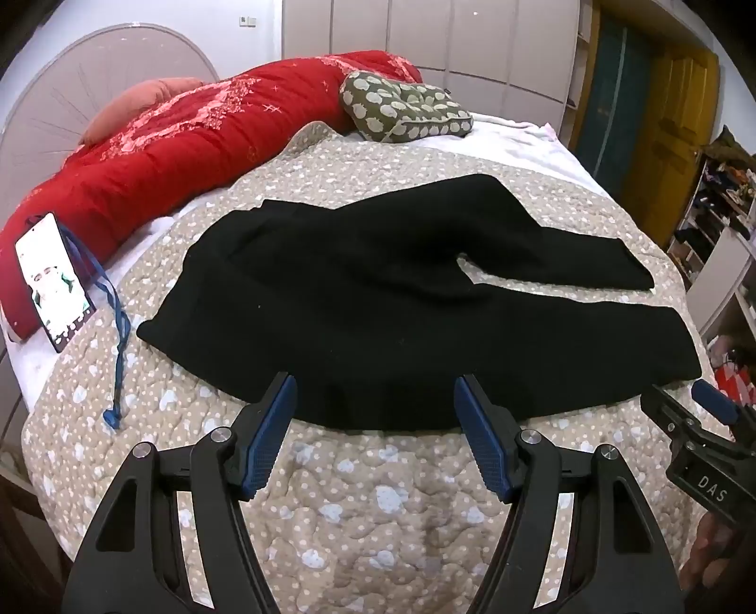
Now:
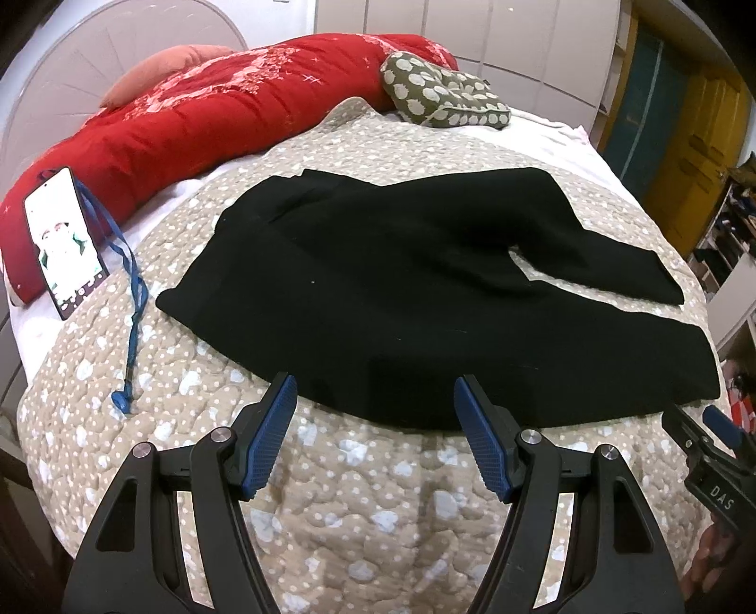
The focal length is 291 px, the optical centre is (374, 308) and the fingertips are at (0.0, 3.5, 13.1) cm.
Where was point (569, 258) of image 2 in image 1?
[525, 258]
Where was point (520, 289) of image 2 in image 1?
[465, 294]
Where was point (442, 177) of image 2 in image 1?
[393, 194]
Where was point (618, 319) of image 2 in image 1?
[579, 312]
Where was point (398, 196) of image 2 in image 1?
[348, 217]
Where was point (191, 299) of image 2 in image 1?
[167, 328]
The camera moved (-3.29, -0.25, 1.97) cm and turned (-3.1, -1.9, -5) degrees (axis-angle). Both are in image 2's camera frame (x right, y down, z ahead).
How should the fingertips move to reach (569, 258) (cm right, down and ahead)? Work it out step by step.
In image 1: (525, 258)
Lens distortion: too large to triangulate
Depth ≈ 24.4 cm
Right of the camera ≈ 19.7 cm
Down from the camera ≈ -5.1 cm
From the fingertips = (right, down, depth) − fingertips = (19.7, -5.1, 24.4) − (0.0, 3.5, 13.1) = (19.7, -8.6, 11.3) cm
If I closed now, would that point be between the fingertips? no
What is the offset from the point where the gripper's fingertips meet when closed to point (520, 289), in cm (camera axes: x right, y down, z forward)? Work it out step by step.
In image 1: (465, 294)
Lens distortion: too large to triangulate
Depth ≈ 19.9 cm
Right of the camera ≈ 11.0 cm
Down from the camera ≈ -1.4 cm
From the fingertips = (right, down, depth) − fingertips = (11.0, -1.4, 19.9) − (0.0, 3.5, 13.1) = (11.0, -4.9, 6.8) cm
If I closed now, would that point be between the fingertips? no
